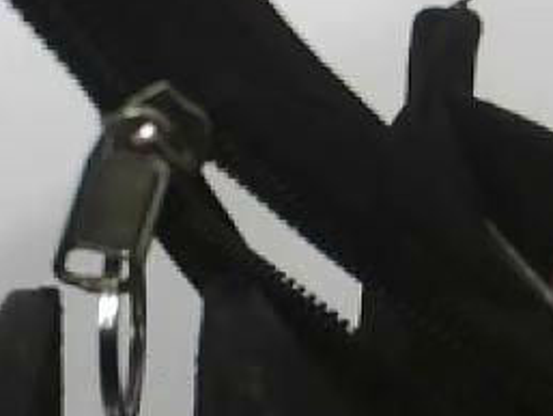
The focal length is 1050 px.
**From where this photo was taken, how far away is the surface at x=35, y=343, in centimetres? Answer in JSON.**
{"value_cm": 10.1}

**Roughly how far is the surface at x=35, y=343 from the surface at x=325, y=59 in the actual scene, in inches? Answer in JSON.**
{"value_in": 11.6}

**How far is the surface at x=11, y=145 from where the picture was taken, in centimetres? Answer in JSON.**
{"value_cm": 37.1}

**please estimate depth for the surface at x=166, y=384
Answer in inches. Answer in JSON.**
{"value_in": 12.8}

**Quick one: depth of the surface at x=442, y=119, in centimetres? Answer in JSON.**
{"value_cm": 14.7}

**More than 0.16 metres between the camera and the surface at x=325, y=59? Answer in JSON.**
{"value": true}

